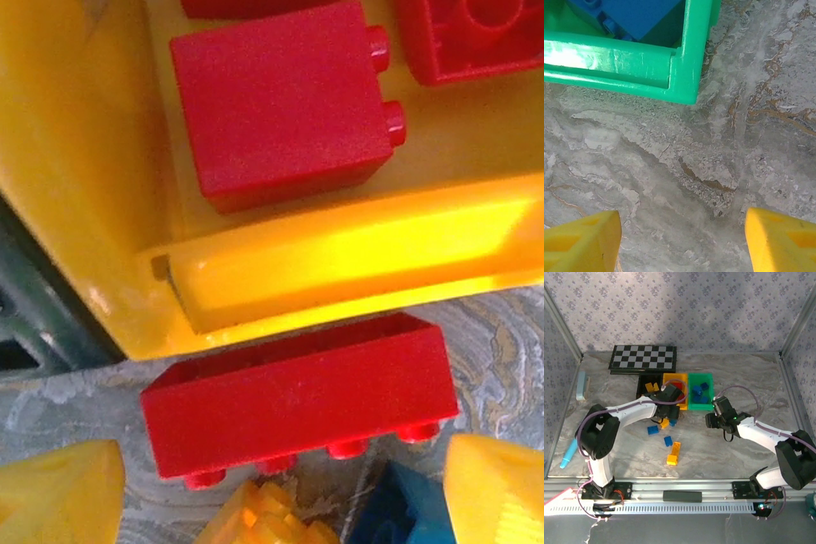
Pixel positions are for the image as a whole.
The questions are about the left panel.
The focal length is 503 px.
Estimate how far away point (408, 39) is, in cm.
11.8
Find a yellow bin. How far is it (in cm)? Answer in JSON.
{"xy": [51, 122], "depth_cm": 6.3}
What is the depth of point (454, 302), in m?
0.132
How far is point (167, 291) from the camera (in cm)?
8.7
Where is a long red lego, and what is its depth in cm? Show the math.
Pixel: (301, 397)
Edges: (148, 435), (449, 366)
Apparent size = sqrt((449 - 148)^2 + (435 - 366)^2) = 309 px
Real size ≈ 6.3 cm
Depth = focal length * real size / apparent size = 503 * 6.3 / 309 = 10.3 cm
